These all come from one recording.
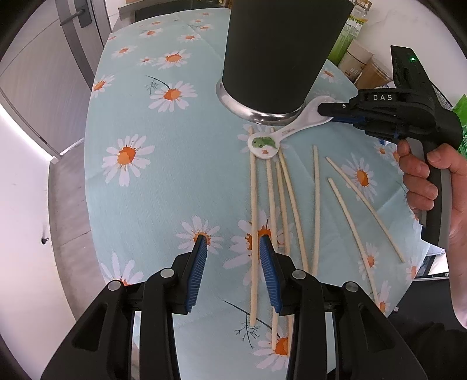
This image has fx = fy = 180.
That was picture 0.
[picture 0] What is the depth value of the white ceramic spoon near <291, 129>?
roughly 187 millimeters
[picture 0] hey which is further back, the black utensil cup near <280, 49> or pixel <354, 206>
pixel <354, 206>
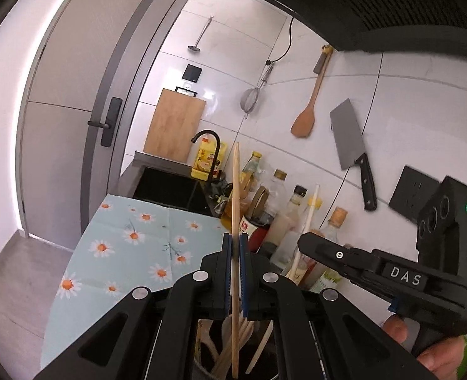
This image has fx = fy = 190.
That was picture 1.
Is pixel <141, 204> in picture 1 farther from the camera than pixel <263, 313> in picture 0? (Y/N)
Y
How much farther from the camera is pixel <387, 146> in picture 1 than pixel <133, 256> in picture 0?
168 millimeters
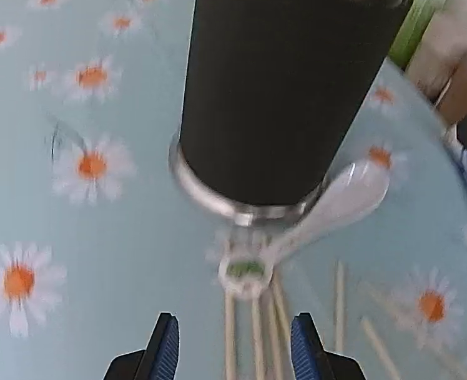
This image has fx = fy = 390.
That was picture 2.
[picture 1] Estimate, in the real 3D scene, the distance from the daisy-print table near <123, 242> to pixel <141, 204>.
roughly 208 millimeters
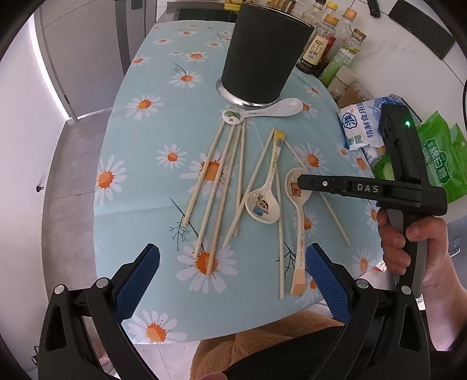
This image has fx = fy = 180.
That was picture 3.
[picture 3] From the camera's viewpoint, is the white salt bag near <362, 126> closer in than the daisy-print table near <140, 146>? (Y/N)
N
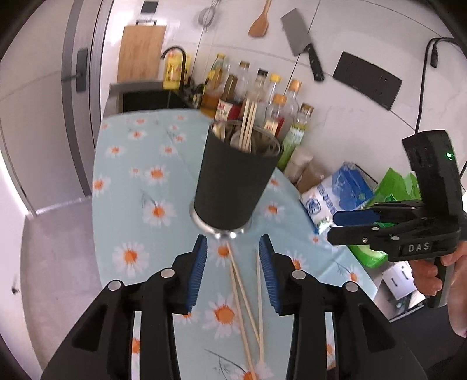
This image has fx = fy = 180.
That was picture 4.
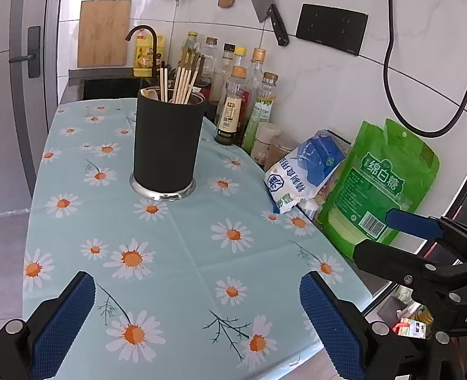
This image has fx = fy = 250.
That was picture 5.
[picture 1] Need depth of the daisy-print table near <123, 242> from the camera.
roughly 391 millimeters
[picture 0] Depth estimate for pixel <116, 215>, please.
roughly 142 millimeters
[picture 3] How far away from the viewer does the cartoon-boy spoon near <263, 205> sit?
roughly 209 millimeters
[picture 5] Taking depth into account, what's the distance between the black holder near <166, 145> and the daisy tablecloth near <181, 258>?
roughly 164 millimeters
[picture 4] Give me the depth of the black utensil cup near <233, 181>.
roughly 228 millimeters
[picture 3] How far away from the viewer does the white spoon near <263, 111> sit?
roughly 265 millimeters
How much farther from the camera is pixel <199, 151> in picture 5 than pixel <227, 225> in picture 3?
392 millimeters
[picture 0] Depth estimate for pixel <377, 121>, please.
roughly 161 millimeters
